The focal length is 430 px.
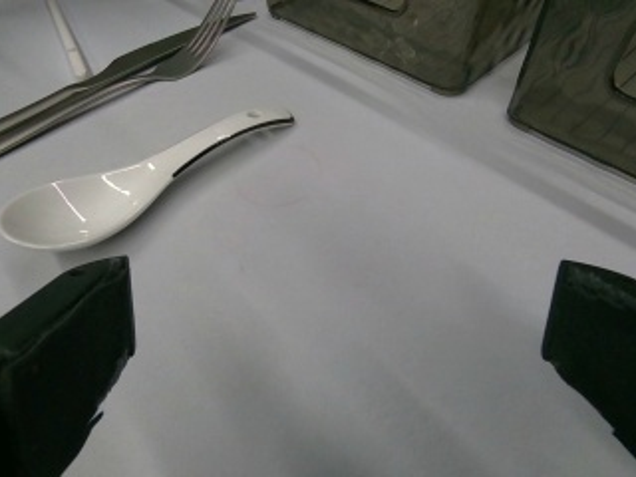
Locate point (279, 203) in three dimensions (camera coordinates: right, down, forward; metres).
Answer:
(-0.017, -0.015, 0.184)

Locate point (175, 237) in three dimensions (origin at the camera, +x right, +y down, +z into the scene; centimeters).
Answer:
(-5.9, 0.0, 17.6)

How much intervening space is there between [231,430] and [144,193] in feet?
0.346

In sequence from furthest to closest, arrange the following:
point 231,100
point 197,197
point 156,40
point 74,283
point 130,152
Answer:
point 156,40
point 231,100
point 130,152
point 197,197
point 74,283

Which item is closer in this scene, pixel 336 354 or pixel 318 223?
pixel 336 354

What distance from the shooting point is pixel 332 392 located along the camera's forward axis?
135 millimetres

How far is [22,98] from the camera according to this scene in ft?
0.812

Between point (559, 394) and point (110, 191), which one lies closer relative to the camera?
point (559, 394)

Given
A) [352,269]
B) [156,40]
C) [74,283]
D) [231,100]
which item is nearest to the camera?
[74,283]

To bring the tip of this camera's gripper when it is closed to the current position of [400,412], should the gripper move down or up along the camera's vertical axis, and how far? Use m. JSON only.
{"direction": "down", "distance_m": 0.045}

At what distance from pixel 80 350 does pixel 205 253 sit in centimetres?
10.5

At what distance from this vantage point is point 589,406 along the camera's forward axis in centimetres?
12.8

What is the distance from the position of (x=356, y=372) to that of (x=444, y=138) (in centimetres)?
11.9

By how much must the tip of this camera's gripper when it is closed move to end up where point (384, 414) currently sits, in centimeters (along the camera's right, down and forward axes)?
(1.7, 4.6, 1.8)

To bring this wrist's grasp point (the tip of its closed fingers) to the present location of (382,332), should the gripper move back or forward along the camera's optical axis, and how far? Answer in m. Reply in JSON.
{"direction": "forward", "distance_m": 0.033}

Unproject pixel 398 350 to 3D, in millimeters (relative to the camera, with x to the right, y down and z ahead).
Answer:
(26, 37, 142)

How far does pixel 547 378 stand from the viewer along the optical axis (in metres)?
0.134

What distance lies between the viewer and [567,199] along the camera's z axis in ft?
0.577

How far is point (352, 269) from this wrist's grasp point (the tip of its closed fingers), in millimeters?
51

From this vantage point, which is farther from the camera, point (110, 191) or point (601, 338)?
point (110, 191)

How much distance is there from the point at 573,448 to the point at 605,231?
0.083m

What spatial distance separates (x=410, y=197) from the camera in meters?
0.182

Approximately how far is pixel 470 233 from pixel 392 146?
57 millimetres

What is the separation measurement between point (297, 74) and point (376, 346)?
0.164 meters

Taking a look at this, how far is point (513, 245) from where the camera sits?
0.164m

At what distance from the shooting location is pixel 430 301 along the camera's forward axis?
0.152 metres

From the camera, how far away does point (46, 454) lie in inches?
2.35
